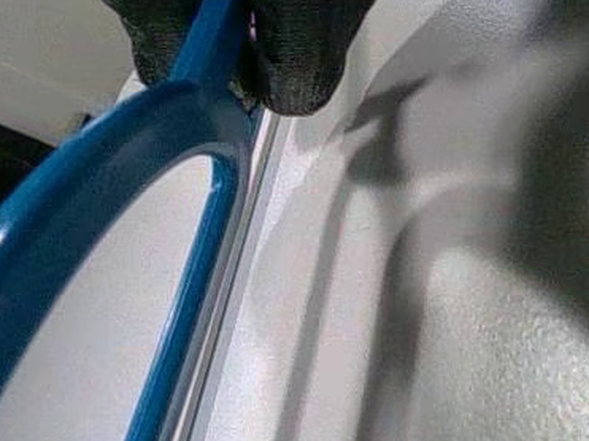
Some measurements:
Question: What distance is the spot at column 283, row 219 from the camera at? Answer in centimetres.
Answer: 12.3 centimeters

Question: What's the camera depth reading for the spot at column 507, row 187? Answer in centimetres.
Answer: 7.8 centimeters

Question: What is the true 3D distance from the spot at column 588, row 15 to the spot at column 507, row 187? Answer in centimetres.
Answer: 2.4 centimeters

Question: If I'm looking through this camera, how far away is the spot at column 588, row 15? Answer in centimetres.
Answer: 7.7 centimeters

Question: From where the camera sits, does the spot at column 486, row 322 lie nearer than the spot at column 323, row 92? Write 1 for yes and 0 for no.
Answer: 1

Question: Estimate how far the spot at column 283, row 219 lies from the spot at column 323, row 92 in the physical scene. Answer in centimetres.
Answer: 3.3 centimeters

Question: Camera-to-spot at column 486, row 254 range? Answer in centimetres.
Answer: 7.7 centimeters

